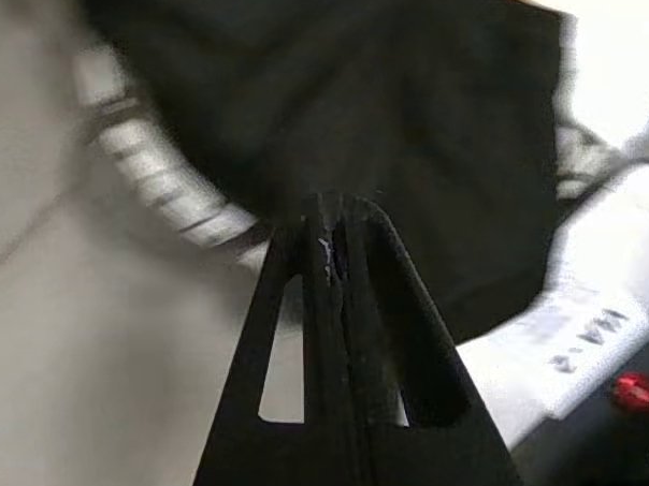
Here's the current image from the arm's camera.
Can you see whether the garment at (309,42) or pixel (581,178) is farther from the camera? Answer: Pixel (581,178).
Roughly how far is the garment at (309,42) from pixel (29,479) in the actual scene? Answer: Just about 595 millimetres.
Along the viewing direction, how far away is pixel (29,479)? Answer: Around 735 millimetres.
